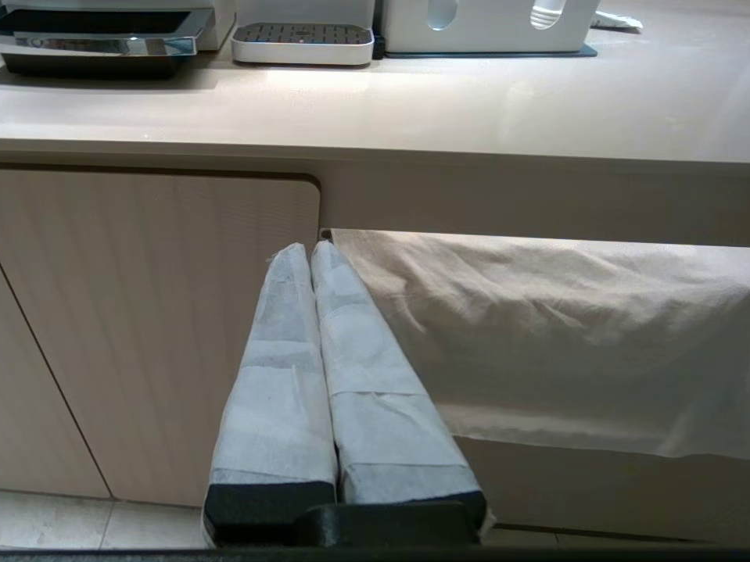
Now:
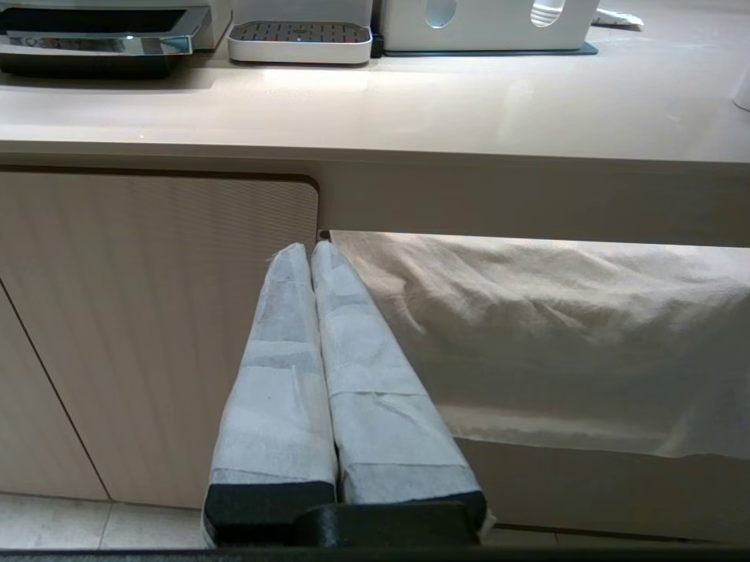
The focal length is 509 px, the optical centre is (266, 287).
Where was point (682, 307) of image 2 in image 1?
[681, 307]
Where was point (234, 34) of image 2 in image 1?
[237, 36]
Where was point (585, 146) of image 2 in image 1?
[583, 146]
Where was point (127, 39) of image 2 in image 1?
[132, 40]
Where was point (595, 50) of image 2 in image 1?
[595, 52]
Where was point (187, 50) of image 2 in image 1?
[191, 51]
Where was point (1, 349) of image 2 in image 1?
[5, 346]
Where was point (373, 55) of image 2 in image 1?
[374, 56]
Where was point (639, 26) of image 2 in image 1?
[638, 29]
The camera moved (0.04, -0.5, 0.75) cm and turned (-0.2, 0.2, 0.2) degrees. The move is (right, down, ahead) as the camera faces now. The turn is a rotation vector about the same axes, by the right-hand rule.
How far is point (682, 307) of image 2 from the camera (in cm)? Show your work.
In image 1: (681, 307)
Lens distortion: small
Without the rotation = (681, 307) rotated by (0.2, -0.2, -0.2) degrees = (678, 304)
Disparity in x = 678 - 682 = -4 px, too small to triangulate
Depth by eye ≈ 75.5 cm
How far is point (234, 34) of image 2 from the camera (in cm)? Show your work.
In image 1: (237, 36)
Lens distortion: small
Without the rotation = (237, 36) rotated by (0.2, -0.2, -0.2) degrees = (234, 34)
Disparity in x = 234 - 234 = 0 px, too small to triangulate
Depth by eye ≈ 66.3 cm
